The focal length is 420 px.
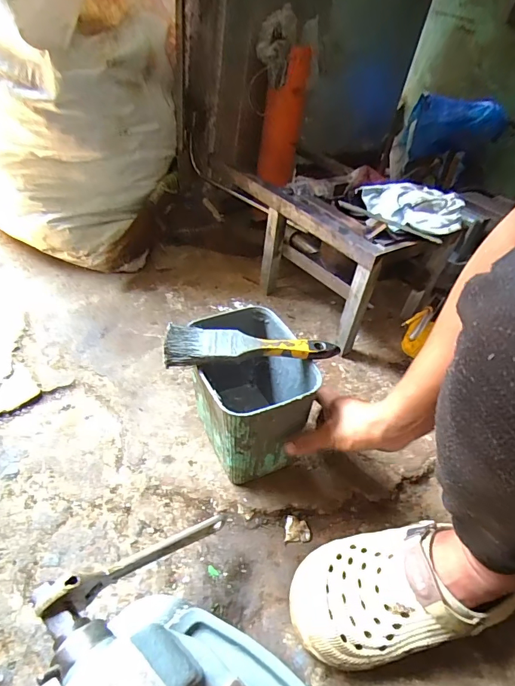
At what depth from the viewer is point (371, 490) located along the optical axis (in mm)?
535

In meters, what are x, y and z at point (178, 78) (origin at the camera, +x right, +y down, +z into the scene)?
(-0.166, -0.552, 0.918)

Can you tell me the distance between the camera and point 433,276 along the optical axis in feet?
2.545

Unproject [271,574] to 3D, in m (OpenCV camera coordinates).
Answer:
(0.016, 0.266, 0.458)

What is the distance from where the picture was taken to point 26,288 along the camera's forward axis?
0.837m

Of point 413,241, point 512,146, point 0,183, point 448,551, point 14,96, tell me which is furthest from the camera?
point 512,146

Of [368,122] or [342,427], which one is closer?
[342,427]

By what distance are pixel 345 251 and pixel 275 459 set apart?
12.82 inches

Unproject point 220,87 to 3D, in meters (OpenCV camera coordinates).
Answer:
(-0.079, -0.531, 0.913)

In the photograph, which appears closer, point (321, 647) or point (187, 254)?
point (321, 647)

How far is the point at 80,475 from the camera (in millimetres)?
531

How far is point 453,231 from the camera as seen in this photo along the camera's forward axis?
2.198ft

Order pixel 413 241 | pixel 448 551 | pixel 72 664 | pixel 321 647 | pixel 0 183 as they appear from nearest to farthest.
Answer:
1. pixel 72 664
2. pixel 321 647
3. pixel 448 551
4. pixel 413 241
5. pixel 0 183

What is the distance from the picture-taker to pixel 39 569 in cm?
43.6

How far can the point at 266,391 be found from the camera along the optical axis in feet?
2.075

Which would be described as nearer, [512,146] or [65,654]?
[65,654]

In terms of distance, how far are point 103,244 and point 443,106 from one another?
998 mm

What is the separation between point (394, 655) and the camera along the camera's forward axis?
0.376 meters

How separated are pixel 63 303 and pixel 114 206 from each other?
0.774 ft

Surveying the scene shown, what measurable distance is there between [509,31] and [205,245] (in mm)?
1014

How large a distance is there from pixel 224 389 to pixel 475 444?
0.479m

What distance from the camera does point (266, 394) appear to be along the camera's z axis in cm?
63.2

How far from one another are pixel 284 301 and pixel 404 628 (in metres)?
0.603
